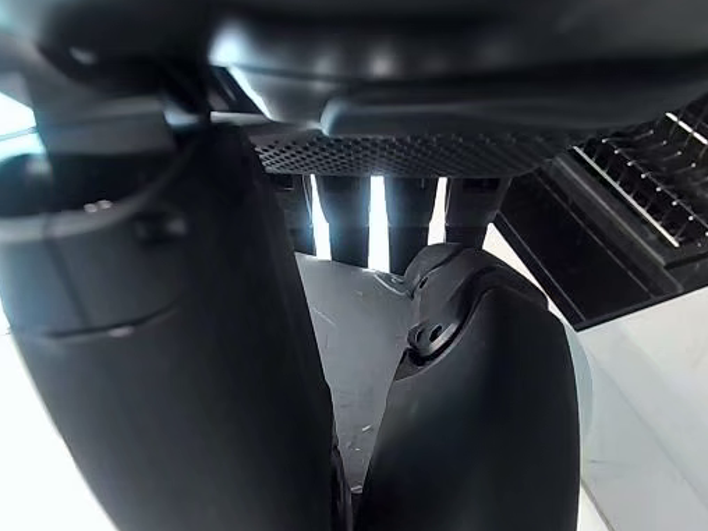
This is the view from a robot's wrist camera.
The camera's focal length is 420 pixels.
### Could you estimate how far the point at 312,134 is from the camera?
6.4 cm.

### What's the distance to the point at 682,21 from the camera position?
Roughly 4.3 cm from the viewpoint.

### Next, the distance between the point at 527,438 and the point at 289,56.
roughly 6.1 cm

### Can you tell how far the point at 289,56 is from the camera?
It's 4.6 cm away.

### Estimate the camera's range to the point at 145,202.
I'd estimate 4.3 cm.

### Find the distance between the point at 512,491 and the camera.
I'd say 6.0 cm.

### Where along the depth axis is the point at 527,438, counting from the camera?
The camera is 6.2 cm from the point at 527,438.

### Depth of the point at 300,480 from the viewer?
That's 6.0 cm.

